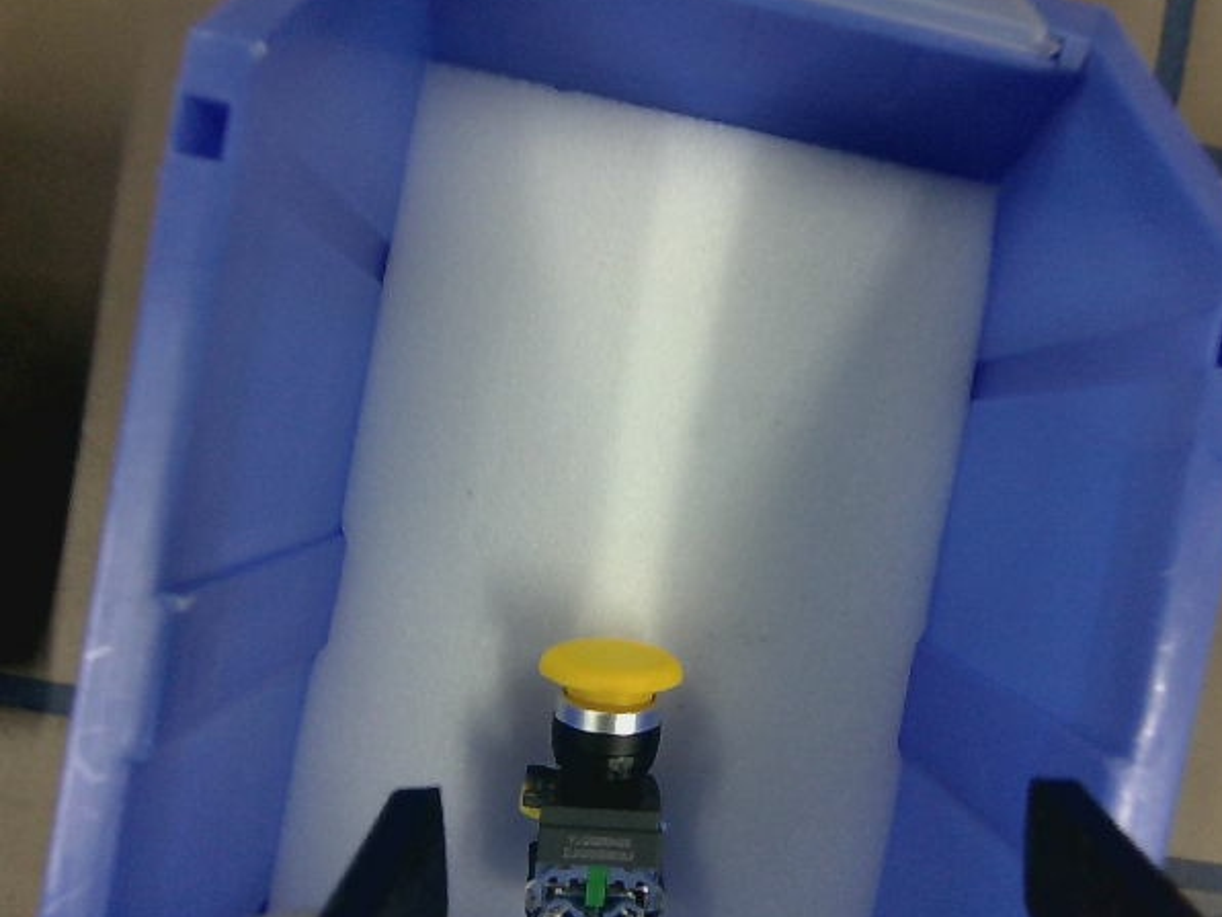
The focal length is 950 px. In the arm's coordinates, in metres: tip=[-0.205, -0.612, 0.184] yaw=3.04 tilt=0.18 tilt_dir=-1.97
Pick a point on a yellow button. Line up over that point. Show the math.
Yellow button: at (607, 675)
Going straight down, the gripper lands at: (680, 681)
Gap right in the picture ≈ -0.022 m
Gap up in the picture ≈ 0.004 m
Picture right, in the arm's axes = (cos(yaw), sin(yaw)) = (cos(3.04), sin(3.04)) = (-0.995, 0.101)
Picture up, in the arm's axes = (-sin(yaw), cos(yaw)) = (-0.101, -0.995)
Move = gap right × picture right + gap up × picture up = -0.022 × (-0.995, 0.101) + 0.004 × (-0.101, -0.995) = (0.021, -0.006) m
Target = tip + move = (-0.205, -0.612) + (0.021, -0.006) = (-0.184, -0.618) m
Length of the move = √(0.021² + (-0.006)²) = 0.022 m
Lined up to begin with (within 0.02 m)? 0.022 ≥ 0.02, so no
